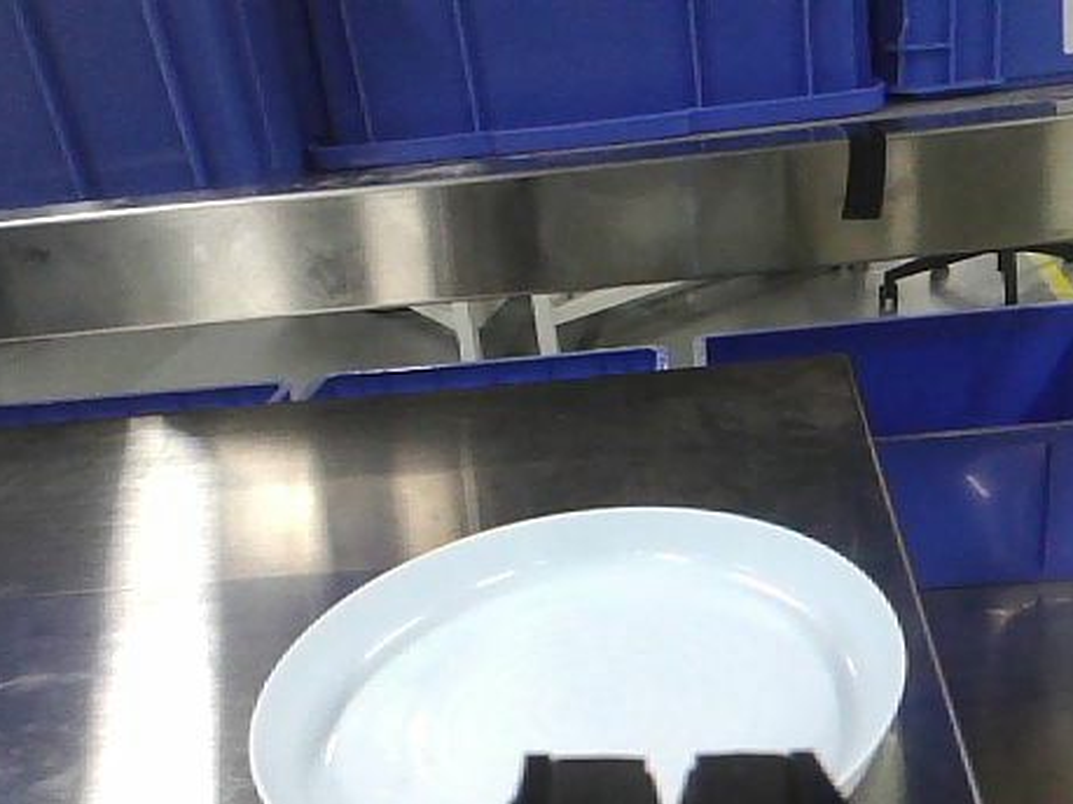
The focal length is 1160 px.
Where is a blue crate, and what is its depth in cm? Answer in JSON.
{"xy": [1034, 431], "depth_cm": 104.8}
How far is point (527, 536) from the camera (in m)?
0.409
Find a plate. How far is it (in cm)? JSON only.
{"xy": [667, 636], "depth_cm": 36.8}
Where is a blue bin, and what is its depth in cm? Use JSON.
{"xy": [936, 45], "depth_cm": 67.3}
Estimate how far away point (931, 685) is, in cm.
34.0
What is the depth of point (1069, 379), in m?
1.172
